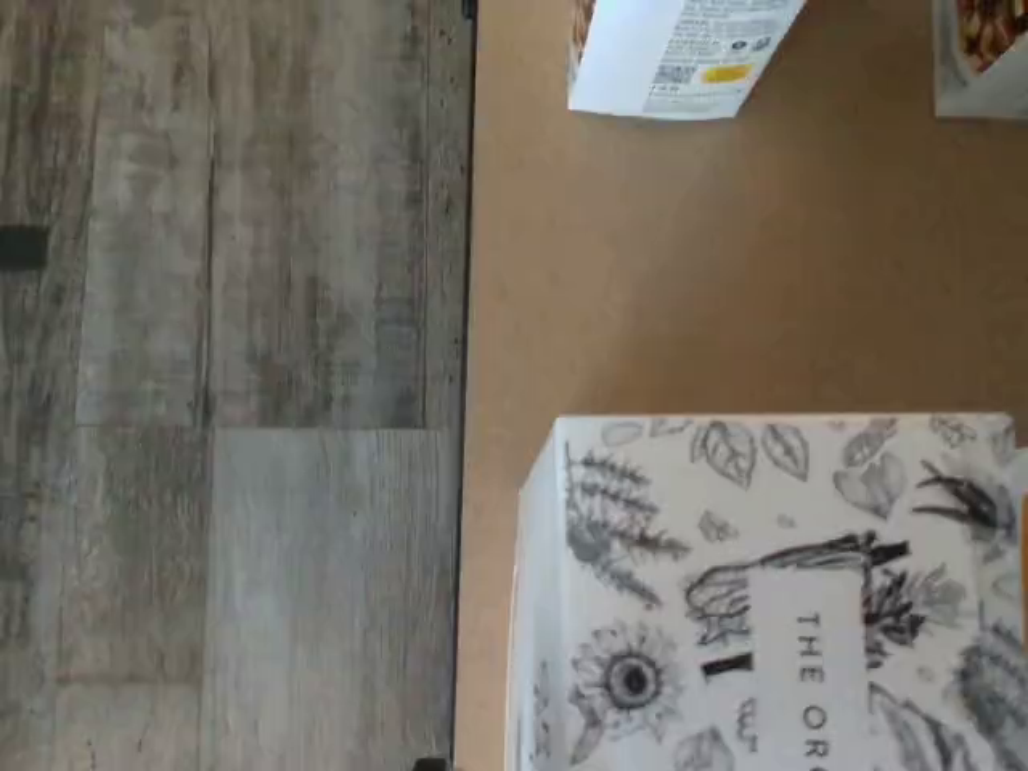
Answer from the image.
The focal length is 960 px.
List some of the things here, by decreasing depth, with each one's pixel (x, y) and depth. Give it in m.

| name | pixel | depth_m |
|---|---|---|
| white food package | [980, 45] | 0.307 |
| white food package | [665, 60] | 0.290 |
| white floral box | [832, 591] | 0.128 |

